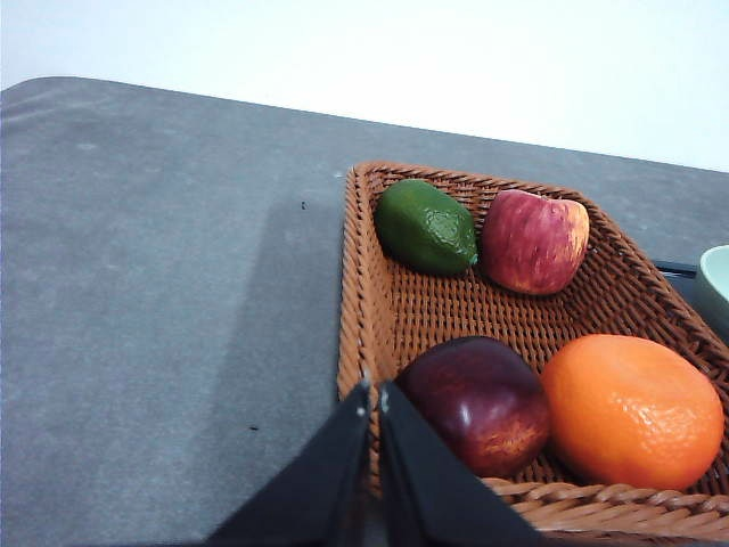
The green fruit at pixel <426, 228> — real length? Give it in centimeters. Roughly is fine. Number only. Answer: 8
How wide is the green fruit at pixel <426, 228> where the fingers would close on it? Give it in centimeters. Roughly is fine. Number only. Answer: 6
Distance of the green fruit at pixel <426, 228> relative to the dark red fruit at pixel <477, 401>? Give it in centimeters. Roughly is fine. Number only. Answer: 17
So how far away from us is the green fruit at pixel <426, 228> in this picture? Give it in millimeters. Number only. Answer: 349
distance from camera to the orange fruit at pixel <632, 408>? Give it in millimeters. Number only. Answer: 210
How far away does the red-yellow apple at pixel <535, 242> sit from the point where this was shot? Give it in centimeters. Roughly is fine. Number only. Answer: 33
